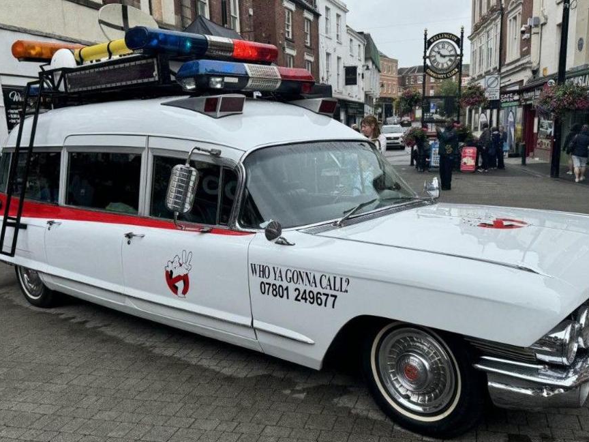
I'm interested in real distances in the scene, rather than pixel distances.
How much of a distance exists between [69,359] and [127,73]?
96.6 inches

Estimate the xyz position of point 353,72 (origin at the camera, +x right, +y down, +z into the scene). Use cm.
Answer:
(489, -1224, 4360)

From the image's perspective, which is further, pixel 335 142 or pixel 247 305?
pixel 335 142

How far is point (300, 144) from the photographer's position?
4.01 m

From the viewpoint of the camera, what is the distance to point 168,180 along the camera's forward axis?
4129 millimetres

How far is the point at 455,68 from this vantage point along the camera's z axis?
72.6 ft

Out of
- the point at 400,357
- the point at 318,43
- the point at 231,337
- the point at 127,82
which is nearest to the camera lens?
the point at 400,357

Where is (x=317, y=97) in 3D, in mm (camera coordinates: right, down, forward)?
(221, -1187, 5077)

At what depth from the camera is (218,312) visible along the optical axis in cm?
372

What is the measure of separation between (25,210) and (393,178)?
364 centimetres

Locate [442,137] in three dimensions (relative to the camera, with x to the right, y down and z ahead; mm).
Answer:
(4260, -2409, 15131)

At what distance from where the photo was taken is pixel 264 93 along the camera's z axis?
4.96 meters

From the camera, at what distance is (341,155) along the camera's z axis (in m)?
4.17

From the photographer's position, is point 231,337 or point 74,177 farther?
point 74,177

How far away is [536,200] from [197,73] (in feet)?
33.3

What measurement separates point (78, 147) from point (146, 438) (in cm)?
282

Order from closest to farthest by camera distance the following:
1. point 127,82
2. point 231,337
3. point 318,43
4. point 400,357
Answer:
1. point 400,357
2. point 231,337
3. point 127,82
4. point 318,43

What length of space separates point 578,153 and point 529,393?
1509 centimetres

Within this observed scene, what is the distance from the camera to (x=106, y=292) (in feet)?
15.0

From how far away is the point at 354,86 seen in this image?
4780cm

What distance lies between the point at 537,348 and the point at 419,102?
1469 inches

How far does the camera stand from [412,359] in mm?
2983

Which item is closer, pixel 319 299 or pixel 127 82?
pixel 319 299
